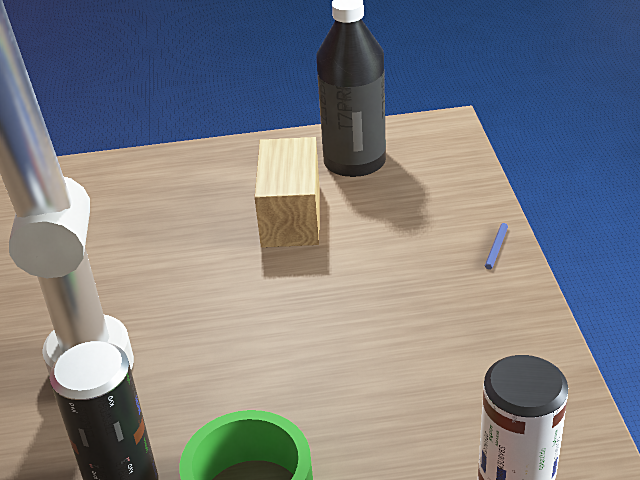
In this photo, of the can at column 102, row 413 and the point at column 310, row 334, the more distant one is the point at column 310, row 334.
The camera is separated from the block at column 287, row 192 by 93 centimeters.
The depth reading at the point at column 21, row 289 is 94 centimeters.
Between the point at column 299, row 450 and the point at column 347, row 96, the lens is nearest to the point at column 299, row 450.
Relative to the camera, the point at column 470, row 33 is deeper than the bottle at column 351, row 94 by 159 centimeters.
